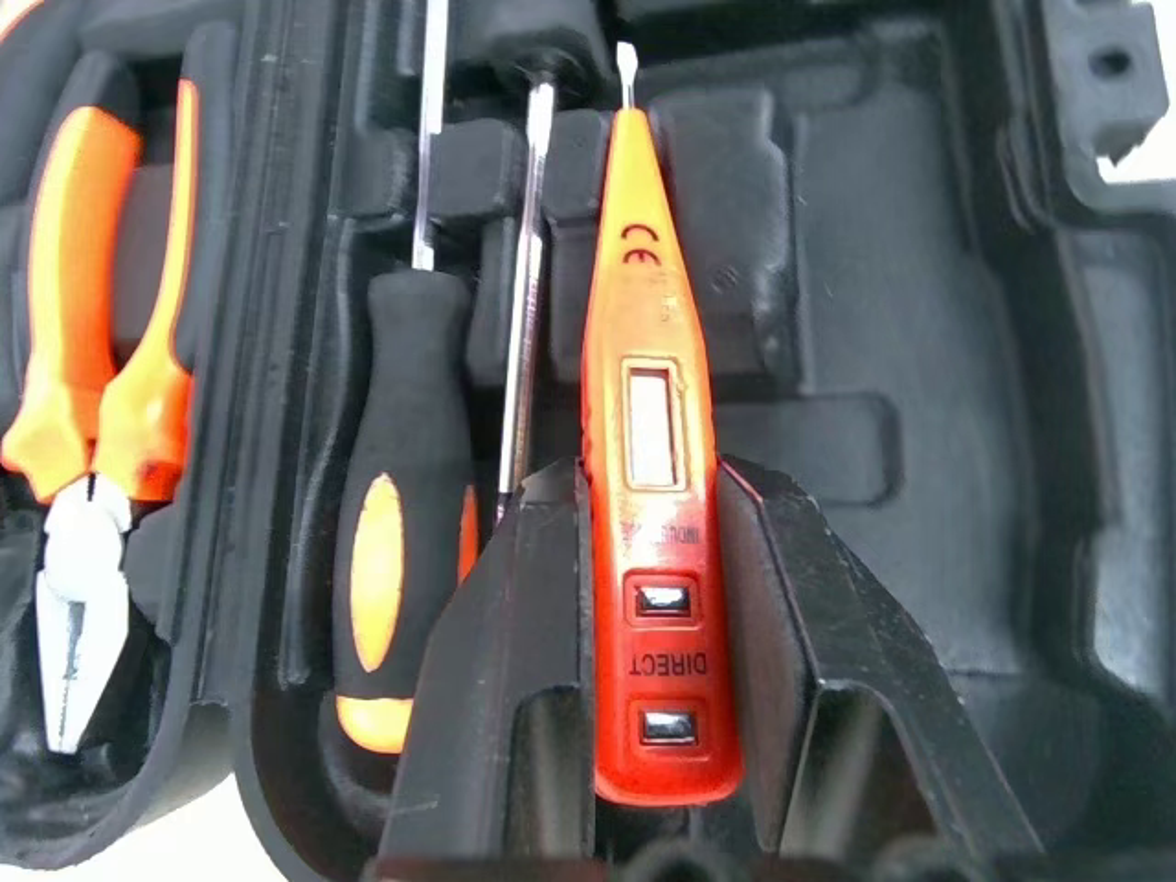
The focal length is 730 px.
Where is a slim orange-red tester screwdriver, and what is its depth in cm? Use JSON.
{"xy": [667, 730], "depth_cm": 7.9}
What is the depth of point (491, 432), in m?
0.12
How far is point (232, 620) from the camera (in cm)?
11.8
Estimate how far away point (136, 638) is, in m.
0.13
